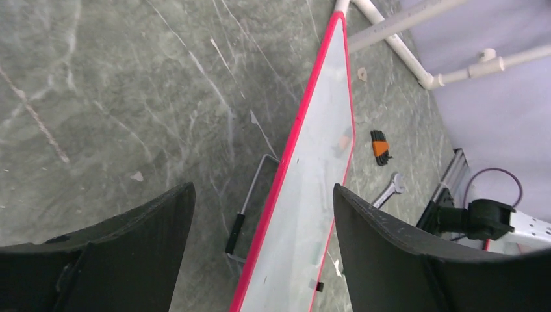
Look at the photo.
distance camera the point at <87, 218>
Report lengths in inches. 11.0 inches.
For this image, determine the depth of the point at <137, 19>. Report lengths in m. 0.326 meters.
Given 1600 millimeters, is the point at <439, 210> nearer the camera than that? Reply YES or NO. YES.
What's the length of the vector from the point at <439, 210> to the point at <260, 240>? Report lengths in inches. 26.9 inches.
